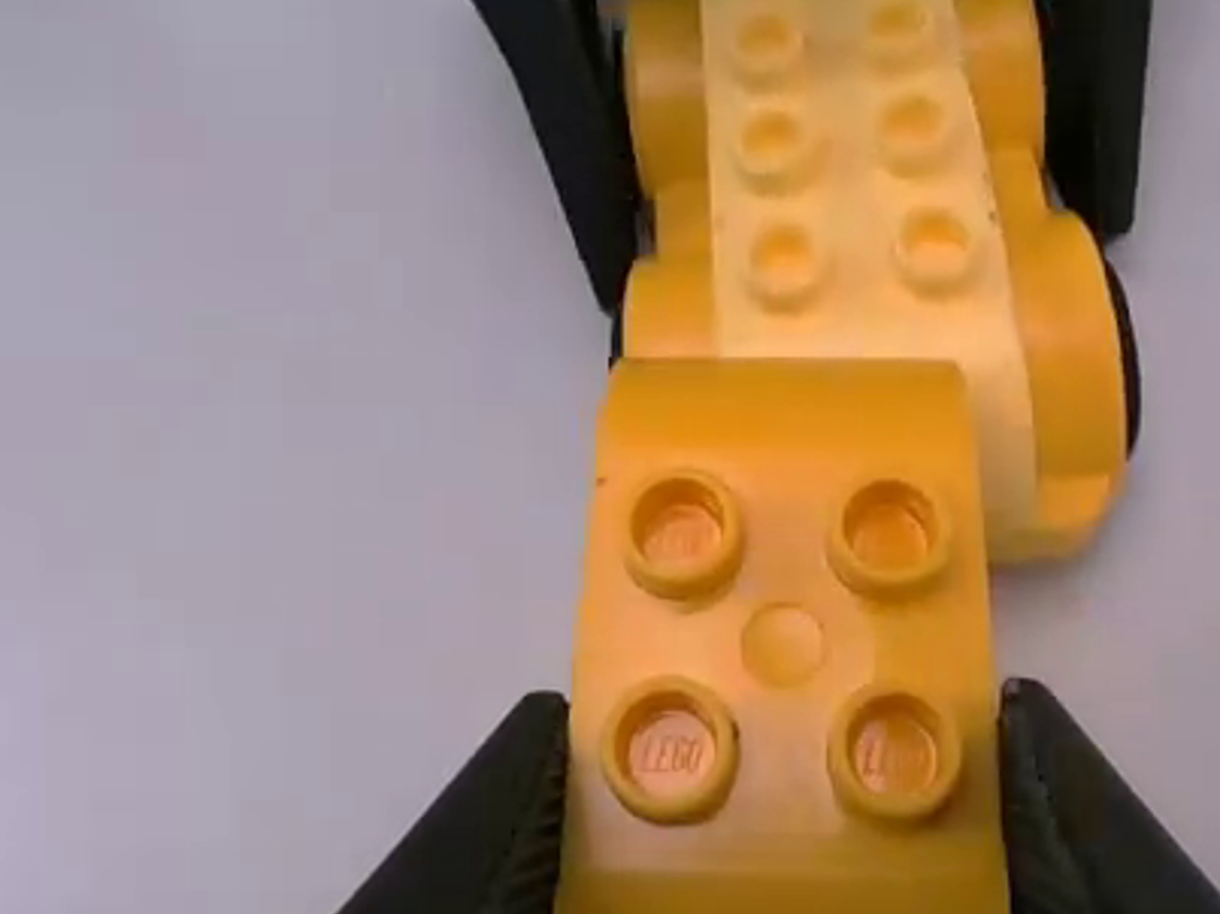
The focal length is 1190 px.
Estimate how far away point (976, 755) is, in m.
0.085
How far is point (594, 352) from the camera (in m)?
0.172
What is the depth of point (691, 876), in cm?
8.1
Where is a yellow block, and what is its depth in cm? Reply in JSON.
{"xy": [782, 806], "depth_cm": 8.3}
